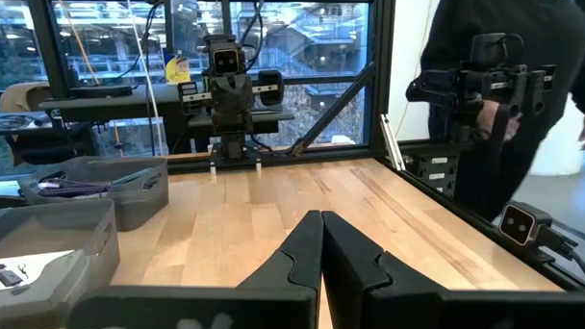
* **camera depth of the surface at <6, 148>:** 296.8 cm
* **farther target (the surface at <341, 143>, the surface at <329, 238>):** the surface at <341, 143>
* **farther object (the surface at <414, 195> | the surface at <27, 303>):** the surface at <414, 195>
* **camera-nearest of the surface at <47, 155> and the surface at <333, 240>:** the surface at <333, 240>
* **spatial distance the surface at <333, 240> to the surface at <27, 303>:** 34.9 cm
